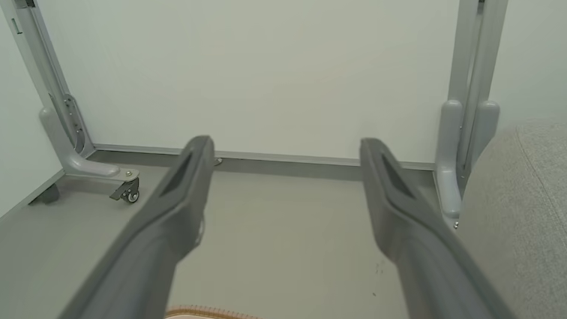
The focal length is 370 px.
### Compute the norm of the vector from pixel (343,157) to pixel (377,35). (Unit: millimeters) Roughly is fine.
roughly 299 mm

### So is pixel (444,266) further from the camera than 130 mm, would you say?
no

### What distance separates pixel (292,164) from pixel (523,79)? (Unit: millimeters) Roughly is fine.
roughly 561 mm

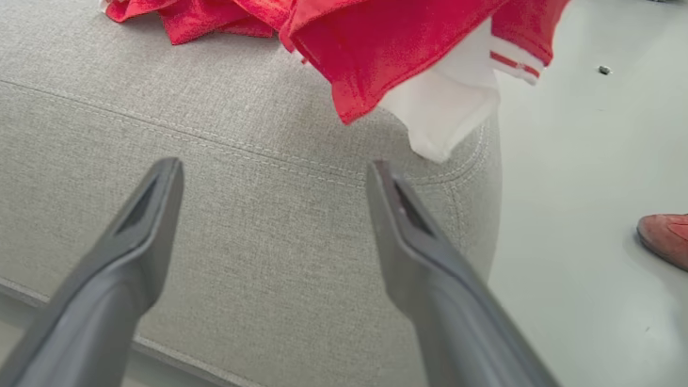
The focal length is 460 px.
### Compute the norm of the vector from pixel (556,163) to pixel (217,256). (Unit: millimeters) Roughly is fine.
roughly 848 mm

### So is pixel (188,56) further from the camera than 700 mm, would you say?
no

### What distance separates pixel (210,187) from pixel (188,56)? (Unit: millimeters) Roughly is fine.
roughly 110 mm

